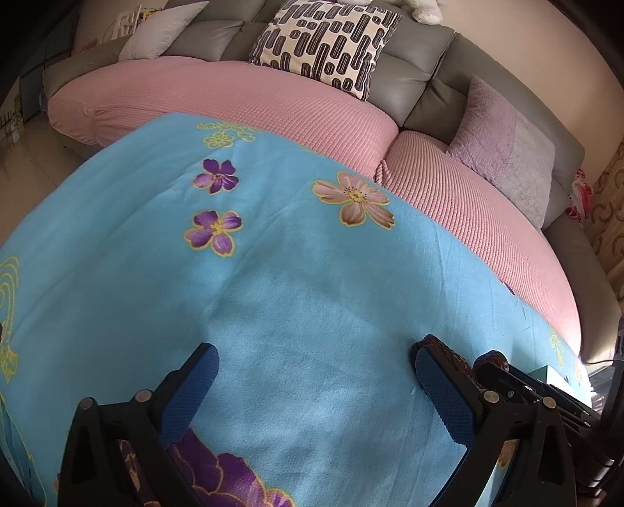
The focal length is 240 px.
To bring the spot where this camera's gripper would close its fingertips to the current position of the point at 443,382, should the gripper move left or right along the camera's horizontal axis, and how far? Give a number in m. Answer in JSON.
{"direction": "right", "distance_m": 0.052}

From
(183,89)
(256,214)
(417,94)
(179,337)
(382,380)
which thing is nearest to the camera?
(179,337)

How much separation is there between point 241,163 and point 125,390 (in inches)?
8.21

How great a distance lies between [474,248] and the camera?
30.2 centimetres

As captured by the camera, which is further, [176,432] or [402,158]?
[402,158]

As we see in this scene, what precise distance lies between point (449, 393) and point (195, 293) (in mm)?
143

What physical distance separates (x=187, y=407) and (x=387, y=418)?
11.8 cm

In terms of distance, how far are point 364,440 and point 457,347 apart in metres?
0.12

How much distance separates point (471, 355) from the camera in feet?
0.58

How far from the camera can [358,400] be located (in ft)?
0.43

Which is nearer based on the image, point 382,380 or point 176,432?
point 176,432

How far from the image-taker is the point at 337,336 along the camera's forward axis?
0.15 metres

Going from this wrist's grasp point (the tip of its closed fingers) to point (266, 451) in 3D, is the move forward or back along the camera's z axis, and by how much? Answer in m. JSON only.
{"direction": "back", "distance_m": 0.031}

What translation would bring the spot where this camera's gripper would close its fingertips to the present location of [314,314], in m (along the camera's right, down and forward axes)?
(-0.001, -0.009, 0.022)

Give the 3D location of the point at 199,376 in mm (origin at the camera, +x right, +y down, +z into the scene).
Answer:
(-50, 43, 86)

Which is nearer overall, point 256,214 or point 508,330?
point 256,214

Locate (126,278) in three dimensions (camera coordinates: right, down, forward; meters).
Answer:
(-0.121, 0.002, 0.117)

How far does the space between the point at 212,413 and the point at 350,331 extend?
3.92 inches

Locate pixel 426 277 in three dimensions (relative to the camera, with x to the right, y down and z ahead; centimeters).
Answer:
(10.2, 0.2, 20.5)

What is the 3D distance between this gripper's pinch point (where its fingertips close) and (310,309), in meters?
0.03

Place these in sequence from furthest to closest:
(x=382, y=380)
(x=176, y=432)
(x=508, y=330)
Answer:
(x=508, y=330)
(x=382, y=380)
(x=176, y=432)

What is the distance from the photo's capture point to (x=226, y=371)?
0.12m

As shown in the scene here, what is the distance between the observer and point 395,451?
11.7 centimetres

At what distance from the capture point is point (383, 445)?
11.8 centimetres

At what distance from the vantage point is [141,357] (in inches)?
3.95

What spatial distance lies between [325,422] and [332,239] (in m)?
0.13

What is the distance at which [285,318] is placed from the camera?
145 mm
